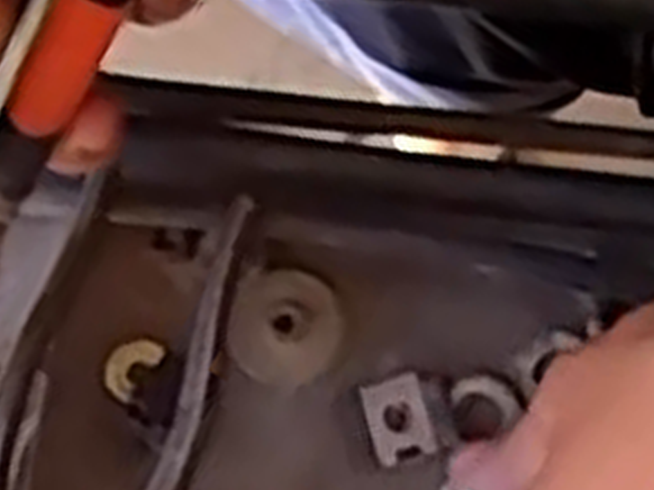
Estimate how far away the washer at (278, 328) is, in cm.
43.9
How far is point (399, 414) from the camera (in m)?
0.429
